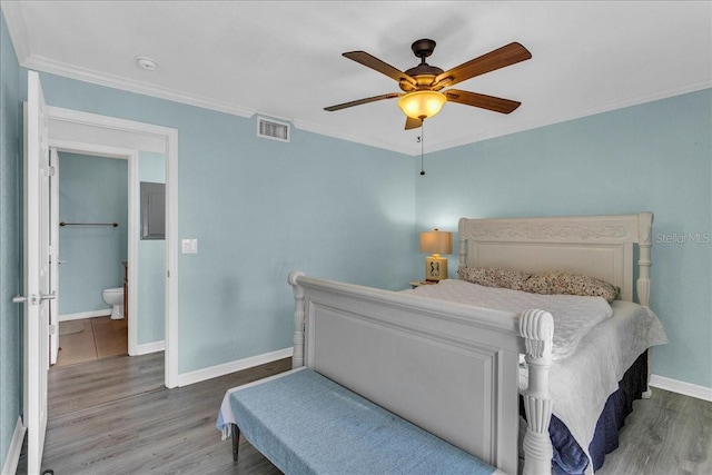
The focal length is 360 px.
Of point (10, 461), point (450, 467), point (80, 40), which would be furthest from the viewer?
point (80, 40)

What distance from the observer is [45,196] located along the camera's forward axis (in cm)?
211

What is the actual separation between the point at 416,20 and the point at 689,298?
294cm

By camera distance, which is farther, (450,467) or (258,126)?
(258,126)

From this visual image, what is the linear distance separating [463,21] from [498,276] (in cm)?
230

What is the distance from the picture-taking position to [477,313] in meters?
1.41

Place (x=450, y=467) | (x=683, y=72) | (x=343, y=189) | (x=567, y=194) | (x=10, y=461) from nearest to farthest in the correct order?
(x=450, y=467) → (x=10, y=461) → (x=683, y=72) → (x=567, y=194) → (x=343, y=189)

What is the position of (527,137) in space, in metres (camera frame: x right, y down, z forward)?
(1.78, -1.04, 3.69)

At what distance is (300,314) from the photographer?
7.93ft

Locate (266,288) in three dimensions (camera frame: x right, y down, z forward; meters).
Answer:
(-0.87, 0.50, 3.45)

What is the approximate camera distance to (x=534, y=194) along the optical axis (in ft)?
12.0

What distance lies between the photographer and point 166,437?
7.22ft

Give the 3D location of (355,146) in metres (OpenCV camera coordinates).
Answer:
(-0.01, -1.07, 4.16)

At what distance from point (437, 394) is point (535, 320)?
0.62 m

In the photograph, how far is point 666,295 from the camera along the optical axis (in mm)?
2867

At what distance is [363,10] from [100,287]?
543 cm

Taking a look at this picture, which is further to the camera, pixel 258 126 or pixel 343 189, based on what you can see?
pixel 343 189

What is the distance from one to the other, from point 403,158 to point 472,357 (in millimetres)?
3598

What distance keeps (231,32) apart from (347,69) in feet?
2.54

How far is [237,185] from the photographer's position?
3.23 meters

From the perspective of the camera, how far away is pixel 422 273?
486 cm

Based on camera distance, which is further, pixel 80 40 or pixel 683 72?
pixel 683 72

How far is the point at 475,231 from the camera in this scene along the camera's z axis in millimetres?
3980
